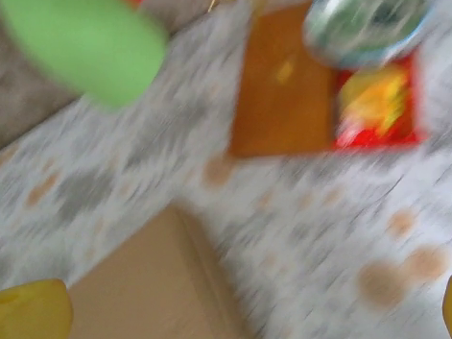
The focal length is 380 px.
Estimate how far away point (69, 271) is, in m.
0.502
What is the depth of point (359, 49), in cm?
39.9
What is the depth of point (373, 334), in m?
0.298
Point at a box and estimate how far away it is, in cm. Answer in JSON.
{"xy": [159, 322], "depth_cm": 34.1}
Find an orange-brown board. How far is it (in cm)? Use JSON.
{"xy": [285, 97], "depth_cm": 41.7}
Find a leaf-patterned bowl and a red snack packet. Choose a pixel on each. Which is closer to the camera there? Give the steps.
Leaf-patterned bowl: at (367, 19), depth: about 41.0 cm
Red snack packet: at (375, 99), depth: about 35.9 cm
Compare the depths: 35.9 < 41.0
Closer: red snack packet
